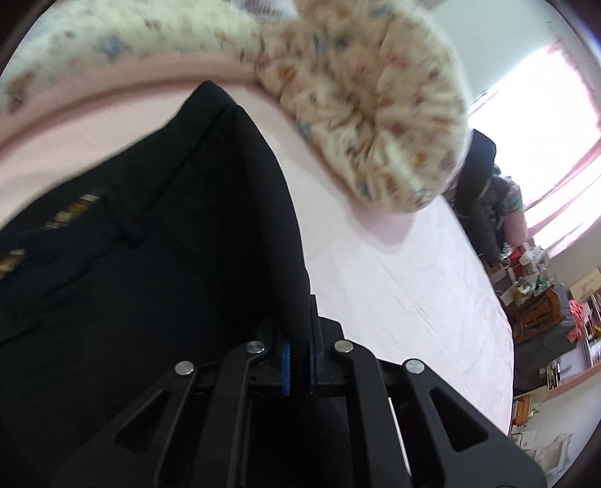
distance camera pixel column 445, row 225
Maybe 26.1 in.
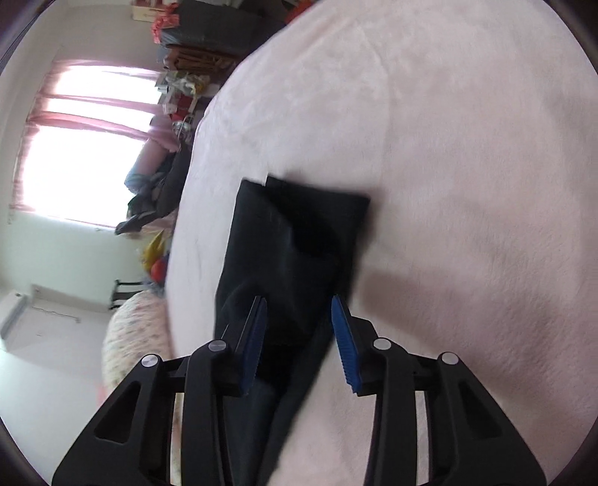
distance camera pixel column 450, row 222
Maybe 3.5 in.
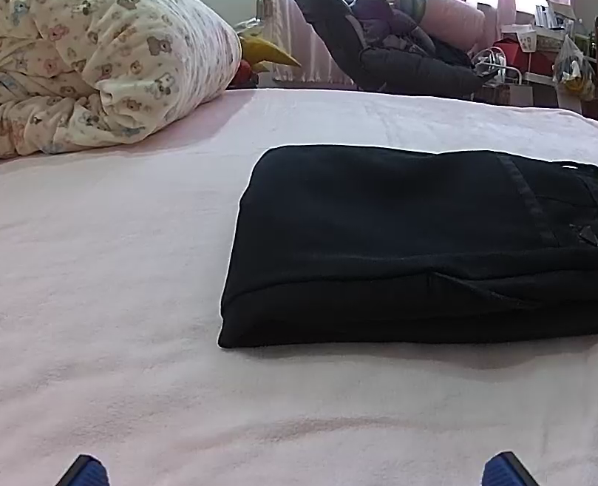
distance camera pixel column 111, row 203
Maybe 17.3 in.
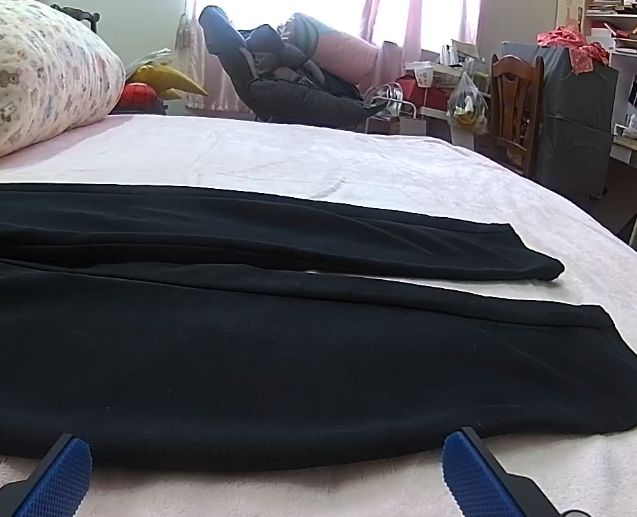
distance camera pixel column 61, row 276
Maybe 10.0 in.
